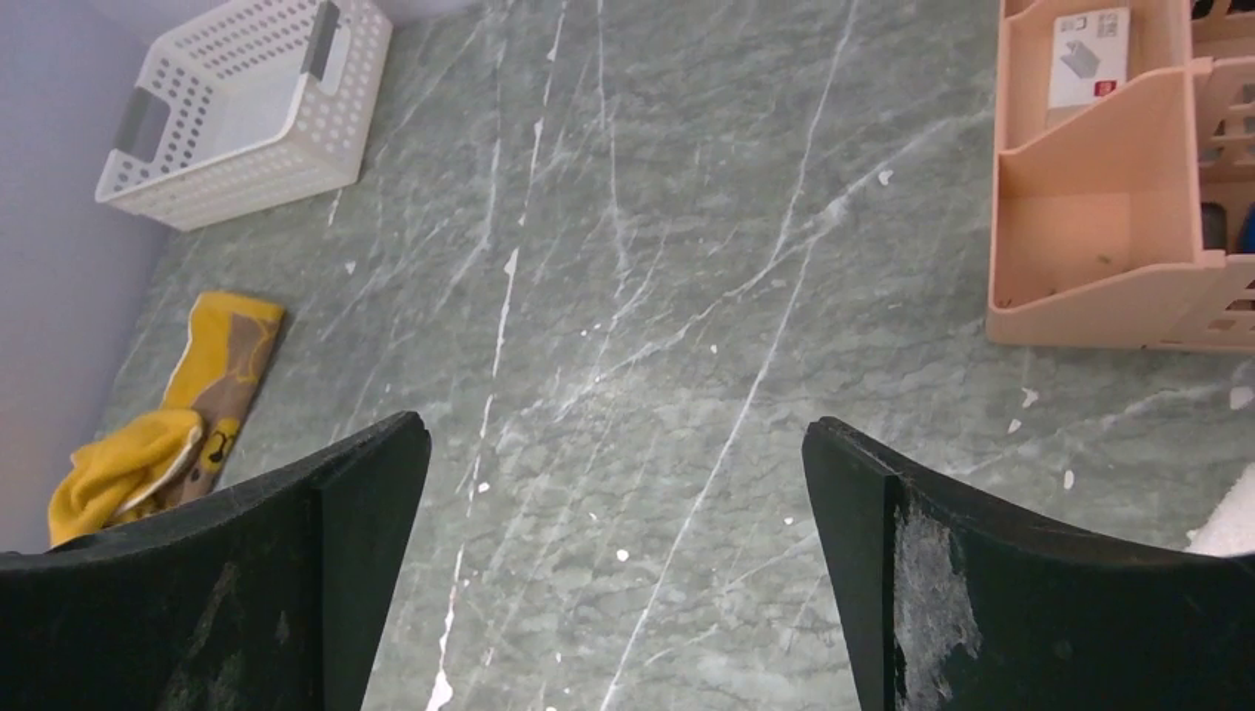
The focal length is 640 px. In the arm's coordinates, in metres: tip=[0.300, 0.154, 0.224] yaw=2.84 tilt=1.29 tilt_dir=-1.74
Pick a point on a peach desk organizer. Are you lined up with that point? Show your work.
Peach desk organizer: pixel (1109, 280)
Where the gripper would land if it went straight down: (808, 533)
Offset right in the picture ≈ 0.138 m
Offset up in the picture ≈ 0.076 m
Picture right, in the arm's axes = (cos(yaw), sin(yaw)) = (cos(2.84), sin(2.84)) = (-0.955, 0.297)
Picture up, in the arm's axes = (-sin(yaw), cos(yaw)) = (-0.297, -0.955)
Move = offset right × picture right + offset up × picture up = 0.138 × (-0.955, 0.297) + 0.076 × (-0.297, -0.955) = (-0.154, -0.032) m
Target = tip + move = (0.300, 0.154) + (-0.154, -0.032) = (0.146, 0.122) m
Distance to move = √((-0.154)² + (-0.032)²) = 0.157 m
Lined up (within 0.02 m)? 0.157 ≥ 0.02, so no
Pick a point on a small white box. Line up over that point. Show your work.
Small white box: pixel (1091, 33)
Where the gripper would land if it went straight down: (808, 533)
Offset right in the picture ≈ 0.168 m
Offset up in the picture ≈ 0.218 m
Picture right, in the arm's axes = (cos(yaw), sin(yaw)) = (cos(2.84), sin(2.84)) = (-0.955, 0.297)
Picture up, in the arm's axes = (-sin(yaw), cos(yaw)) = (-0.297, -0.955)
Move = offset right × picture right + offset up × picture up = 0.168 × (-0.955, 0.297) + 0.218 × (-0.297, -0.955) = (-0.225, -0.158) m
Target = tip + move = (0.300, 0.154) + (-0.225, -0.158) = (0.075, -0.004) m
Distance to move = √((-0.225)² + (-0.158)²) = 0.275 m
Lined up before the move (within 0.02 m)? 0.275 ≥ 0.02, so no
